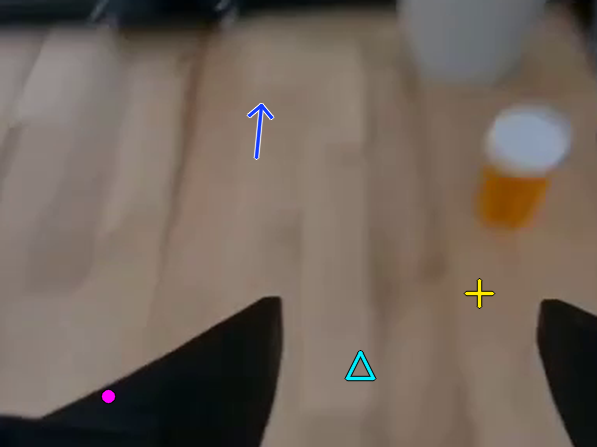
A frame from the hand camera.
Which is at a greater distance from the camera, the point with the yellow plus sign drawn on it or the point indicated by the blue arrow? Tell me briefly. the point indicated by the blue arrow
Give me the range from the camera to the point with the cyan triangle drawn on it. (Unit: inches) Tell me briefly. 11.3 inches or so.
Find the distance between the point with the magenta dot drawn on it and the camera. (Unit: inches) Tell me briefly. It's roughly 2.7 inches from the lens.
